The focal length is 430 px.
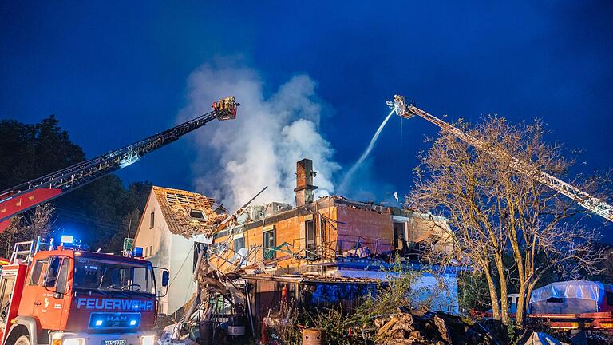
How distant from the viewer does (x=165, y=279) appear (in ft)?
39.7

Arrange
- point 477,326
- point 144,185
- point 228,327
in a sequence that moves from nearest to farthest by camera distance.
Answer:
point 477,326, point 228,327, point 144,185

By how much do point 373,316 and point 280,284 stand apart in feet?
15.2

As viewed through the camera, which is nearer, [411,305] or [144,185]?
[411,305]

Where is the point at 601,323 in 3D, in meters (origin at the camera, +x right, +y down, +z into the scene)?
(10.98, 5.60, 16.12)

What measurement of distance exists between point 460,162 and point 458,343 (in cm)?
661

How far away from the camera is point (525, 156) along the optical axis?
49.4 ft

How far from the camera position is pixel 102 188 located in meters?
43.7

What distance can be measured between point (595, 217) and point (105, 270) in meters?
21.7

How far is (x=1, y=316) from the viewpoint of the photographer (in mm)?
11273

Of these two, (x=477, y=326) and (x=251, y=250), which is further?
(x=251, y=250)

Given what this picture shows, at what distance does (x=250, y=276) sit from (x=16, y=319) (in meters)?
7.49

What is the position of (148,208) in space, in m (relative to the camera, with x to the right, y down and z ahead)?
(-12.51, 2.82, 34.38)

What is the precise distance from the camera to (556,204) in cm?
1472

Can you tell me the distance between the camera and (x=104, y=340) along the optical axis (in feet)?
32.3

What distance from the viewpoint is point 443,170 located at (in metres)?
16.2

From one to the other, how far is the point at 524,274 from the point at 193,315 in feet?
41.7

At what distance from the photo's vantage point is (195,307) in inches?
659

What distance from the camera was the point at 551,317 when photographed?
18359 mm

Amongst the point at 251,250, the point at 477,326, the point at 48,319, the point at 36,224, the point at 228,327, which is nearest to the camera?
the point at 48,319

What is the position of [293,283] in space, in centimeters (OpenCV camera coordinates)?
(-49, 407, 1597)

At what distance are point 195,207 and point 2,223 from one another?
1690 cm

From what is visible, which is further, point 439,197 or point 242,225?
point 242,225
